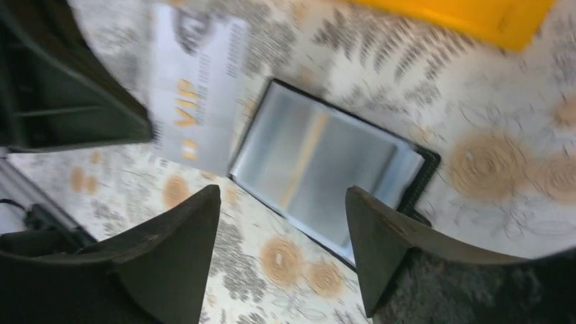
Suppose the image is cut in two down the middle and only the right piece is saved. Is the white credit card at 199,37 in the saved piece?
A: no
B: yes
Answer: A
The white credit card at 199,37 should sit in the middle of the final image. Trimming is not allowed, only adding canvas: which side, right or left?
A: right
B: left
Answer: B
